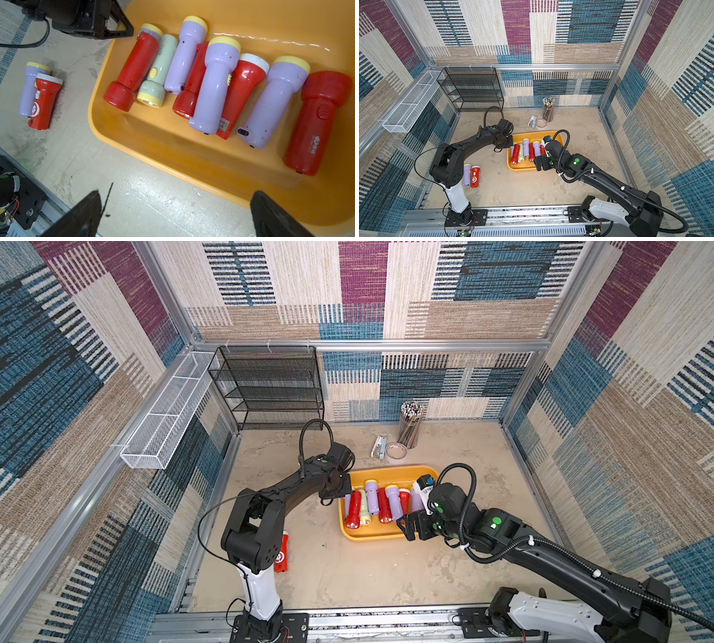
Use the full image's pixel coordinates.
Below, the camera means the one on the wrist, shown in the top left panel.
Are my fingertips within 6 inches of the yellow-orange storage box located at (293, 12)? Answer: No
Are my fingertips within 8 inches of the red flashlight located at (45, 103)? Answer: No
